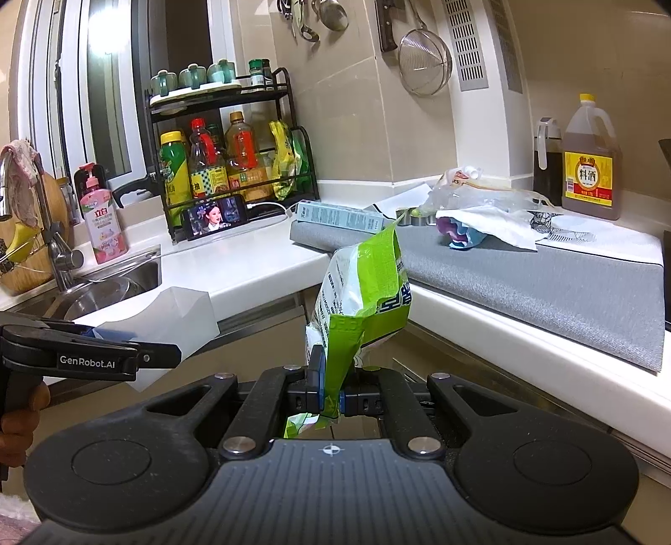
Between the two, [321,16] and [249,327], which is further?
[321,16]

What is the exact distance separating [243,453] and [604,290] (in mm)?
311

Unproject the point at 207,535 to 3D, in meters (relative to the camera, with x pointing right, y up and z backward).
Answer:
(-0.019, -0.037, -0.032)

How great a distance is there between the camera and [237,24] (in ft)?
2.406

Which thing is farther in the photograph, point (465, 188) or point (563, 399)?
point (465, 188)

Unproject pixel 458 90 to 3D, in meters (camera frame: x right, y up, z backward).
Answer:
(0.283, 0.441, -0.584)

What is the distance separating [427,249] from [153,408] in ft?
1.136

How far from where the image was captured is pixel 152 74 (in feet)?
2.343

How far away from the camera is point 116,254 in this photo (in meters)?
0.701

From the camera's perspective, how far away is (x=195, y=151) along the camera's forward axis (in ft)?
2.224

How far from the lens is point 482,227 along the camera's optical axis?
0.345m

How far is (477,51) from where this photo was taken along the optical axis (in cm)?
49.6

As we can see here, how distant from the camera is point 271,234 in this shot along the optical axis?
0.595 m

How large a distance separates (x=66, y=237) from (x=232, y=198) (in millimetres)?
496

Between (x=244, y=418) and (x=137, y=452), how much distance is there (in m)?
0.027

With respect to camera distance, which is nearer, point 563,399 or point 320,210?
point 563,399

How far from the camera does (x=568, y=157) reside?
45.5 cm

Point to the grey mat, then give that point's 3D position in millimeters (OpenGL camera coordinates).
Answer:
(545,285), at (193, -3, -241)
